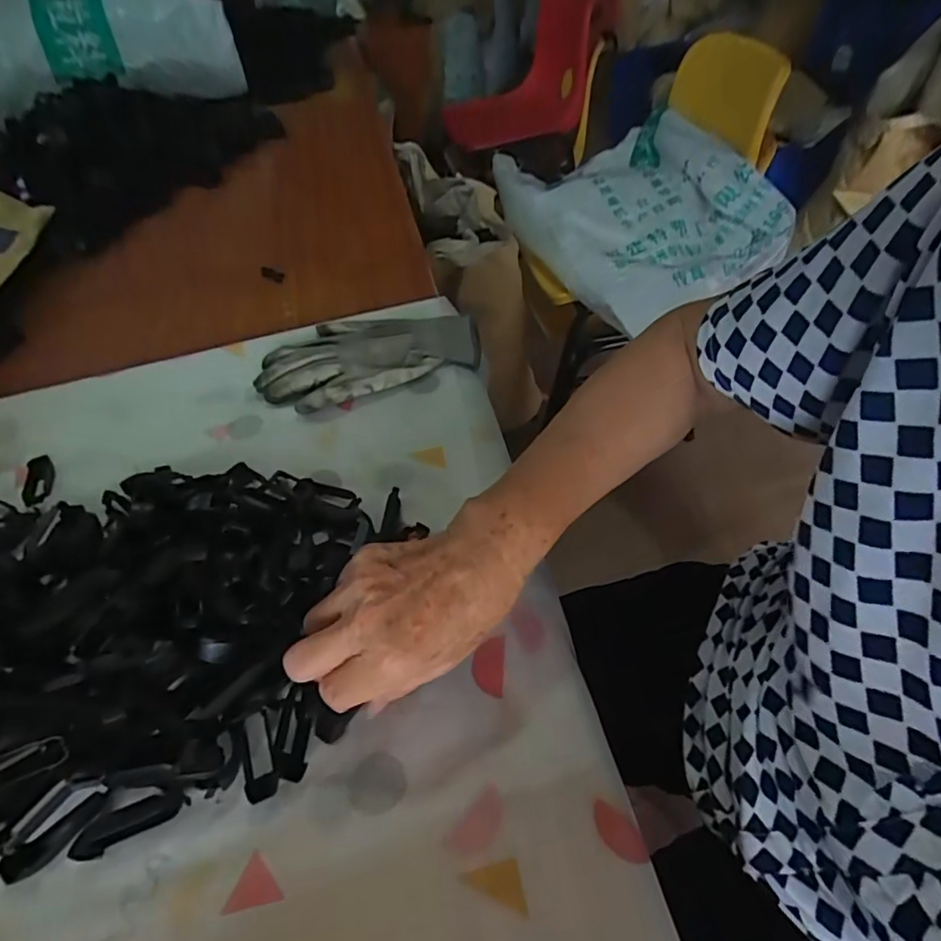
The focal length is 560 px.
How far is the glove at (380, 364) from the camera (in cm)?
55.4
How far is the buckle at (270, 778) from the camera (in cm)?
32.3
